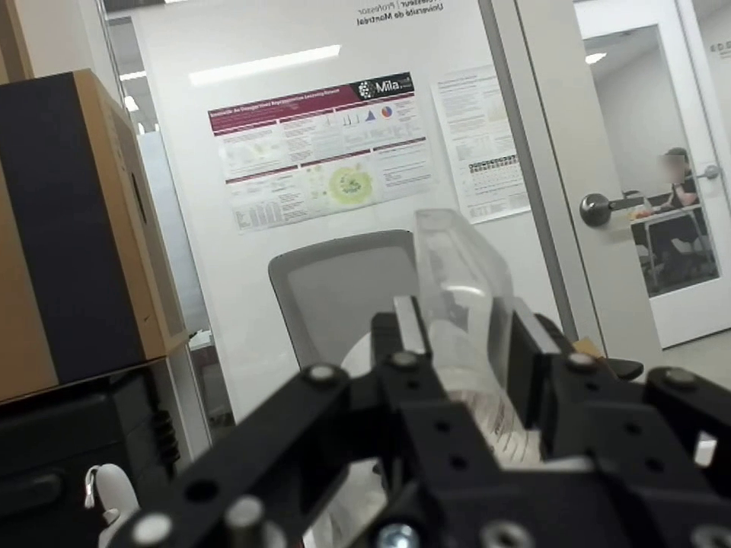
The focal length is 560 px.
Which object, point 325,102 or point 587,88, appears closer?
point 587,88

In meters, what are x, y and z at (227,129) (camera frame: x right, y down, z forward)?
(-0.529, -0.552, 2.124)

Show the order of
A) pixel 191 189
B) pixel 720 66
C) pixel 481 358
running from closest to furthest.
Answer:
pixel 481 358 → pixel 191 189 → pixel 720 66

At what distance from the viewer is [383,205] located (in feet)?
7.400

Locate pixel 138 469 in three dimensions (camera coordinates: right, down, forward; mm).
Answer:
(-416, 359, 1014)

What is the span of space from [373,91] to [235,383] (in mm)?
1278

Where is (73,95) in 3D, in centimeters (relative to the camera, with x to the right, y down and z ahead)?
(-48.3, -29.6, 91.4)

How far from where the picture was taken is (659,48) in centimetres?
280.9

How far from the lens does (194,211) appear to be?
209.4 centimetres

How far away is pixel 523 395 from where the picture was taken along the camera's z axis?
13.9cm

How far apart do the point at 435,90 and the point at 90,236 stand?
67.63 inches

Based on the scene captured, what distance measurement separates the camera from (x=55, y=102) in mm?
907

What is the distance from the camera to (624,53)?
2789 millimetres

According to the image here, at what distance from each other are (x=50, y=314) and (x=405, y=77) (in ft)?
5.774

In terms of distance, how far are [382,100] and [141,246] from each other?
1.539 meters

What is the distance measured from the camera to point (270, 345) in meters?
2.172

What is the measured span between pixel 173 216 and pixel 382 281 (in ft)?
3.738

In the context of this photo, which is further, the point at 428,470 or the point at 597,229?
the point at 597,229

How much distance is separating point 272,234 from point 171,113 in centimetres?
58.4

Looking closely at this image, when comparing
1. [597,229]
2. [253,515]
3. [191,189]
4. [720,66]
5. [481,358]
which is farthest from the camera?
[720,66]

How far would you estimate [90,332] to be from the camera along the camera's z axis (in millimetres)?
919

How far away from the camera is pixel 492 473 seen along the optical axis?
8.7 cm

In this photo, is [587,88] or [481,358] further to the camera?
[587,88]
